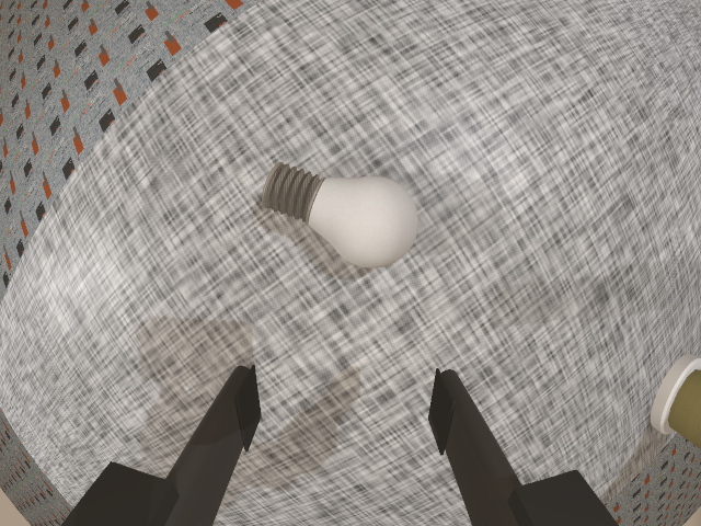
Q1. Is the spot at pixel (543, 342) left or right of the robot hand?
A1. Right.

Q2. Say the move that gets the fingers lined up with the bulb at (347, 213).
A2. Right 0.001 m, up 0.064 m.

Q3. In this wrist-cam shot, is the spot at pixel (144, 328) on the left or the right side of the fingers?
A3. Left.

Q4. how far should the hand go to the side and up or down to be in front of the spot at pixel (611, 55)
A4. Right 0.226 m, up 0.213 m.

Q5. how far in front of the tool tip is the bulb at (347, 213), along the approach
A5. About 0.041 m.

